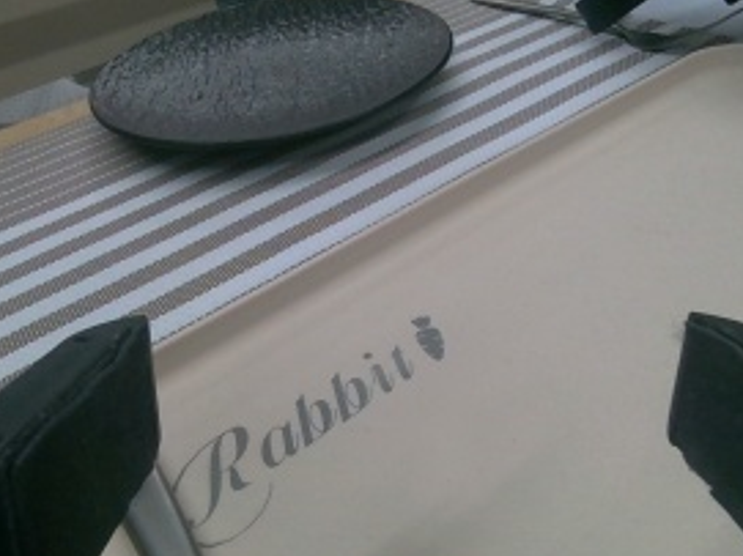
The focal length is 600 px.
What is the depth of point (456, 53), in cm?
36.8
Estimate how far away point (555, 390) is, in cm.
17.6
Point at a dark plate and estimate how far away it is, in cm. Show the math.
Location: (272, 69)
Opposite edges: (94, 109), (451, 32)
Apparent span = sqrt((451 - 94)**2 + (109 - 32)**2) = 365 px
True span ~ 20.0 cm
Distance from the camera = focal length * true span / apparent span = 600 * 20.0 / 365 = 32.9 cm
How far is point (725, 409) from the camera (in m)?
0.08
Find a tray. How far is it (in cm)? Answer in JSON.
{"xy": [494, 505], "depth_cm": 15.3}
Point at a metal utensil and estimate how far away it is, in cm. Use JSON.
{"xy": [656, 42], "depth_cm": 34.7}
